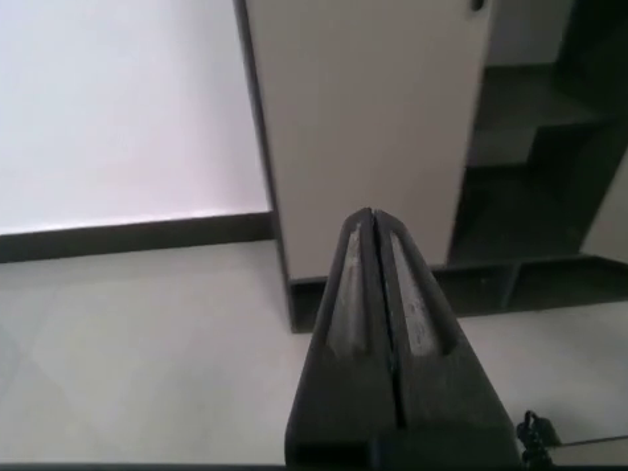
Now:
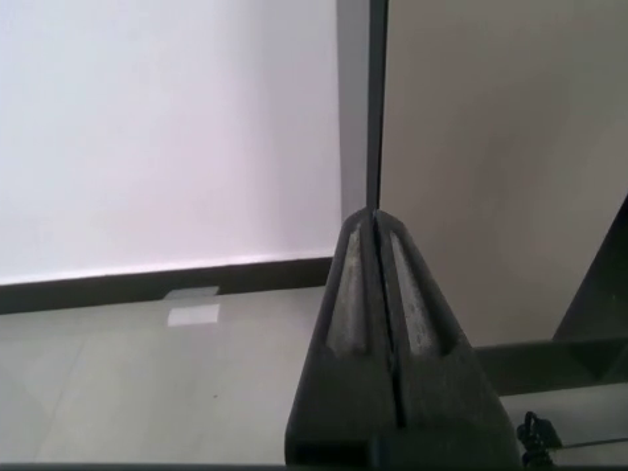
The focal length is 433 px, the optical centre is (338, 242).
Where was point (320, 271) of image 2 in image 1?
[267, 227]
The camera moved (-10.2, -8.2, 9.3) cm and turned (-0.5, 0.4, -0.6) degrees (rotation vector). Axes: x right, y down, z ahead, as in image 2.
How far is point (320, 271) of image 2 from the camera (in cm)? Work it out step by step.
In image 1: (267, 227)
Lens distortion: small
With the camera's turn undone = (267, 227) rotated by (0.5, -0.4, 0.6) degrees = (264, 222)
Disparity in x = 264 − 320 = -56 px
Pixels from centre = 264 − 338 = -74 px
Depth = (focal length × move right − pixels from centre × move ahead) / disparity = (433 × (-10.2) − (-74) × 9.3) / (-56) = (-4416.6 − (-688.2)) / (-56) = -3728.4 / (-56) = 66.6 cm
